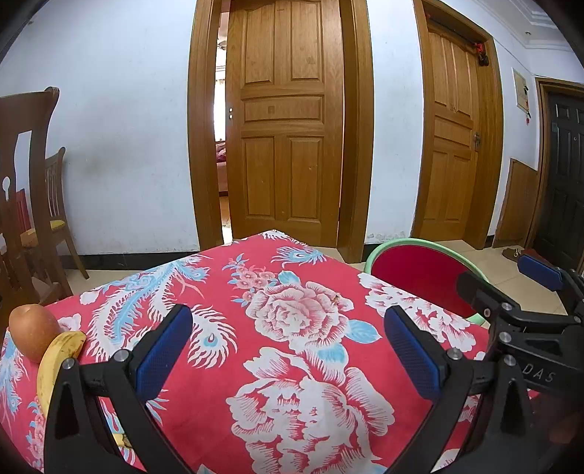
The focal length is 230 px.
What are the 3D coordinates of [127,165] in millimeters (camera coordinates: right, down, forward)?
(-931, -410, 1000)

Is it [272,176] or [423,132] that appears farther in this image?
[272,176]

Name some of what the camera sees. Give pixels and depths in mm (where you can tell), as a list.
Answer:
- banana (56, 362)
- apple (34, 334)
- table (300, 366): 176 mm

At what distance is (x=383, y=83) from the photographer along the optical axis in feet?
3.204

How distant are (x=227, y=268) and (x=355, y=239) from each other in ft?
3.686

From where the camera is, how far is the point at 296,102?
125.3cm

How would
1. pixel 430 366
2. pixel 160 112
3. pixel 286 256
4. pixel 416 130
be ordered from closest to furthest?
1. pixel 430 366
2. pixel 286 256
3. pixel 160 112
4. pixel 416 130

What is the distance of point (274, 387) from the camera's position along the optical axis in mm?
155

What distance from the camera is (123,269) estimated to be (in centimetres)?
123.7

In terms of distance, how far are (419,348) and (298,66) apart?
1.559 metres

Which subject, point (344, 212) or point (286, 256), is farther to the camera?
point (344, 212)

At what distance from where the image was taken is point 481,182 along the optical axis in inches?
56.18

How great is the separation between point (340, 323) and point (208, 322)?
141 mm

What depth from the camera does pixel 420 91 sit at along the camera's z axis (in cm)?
100.0

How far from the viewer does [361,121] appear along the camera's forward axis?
1065 mm

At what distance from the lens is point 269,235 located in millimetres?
442

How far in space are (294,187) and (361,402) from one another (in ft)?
4.670

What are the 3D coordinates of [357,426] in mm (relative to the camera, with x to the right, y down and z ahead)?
(49, 139, 119)
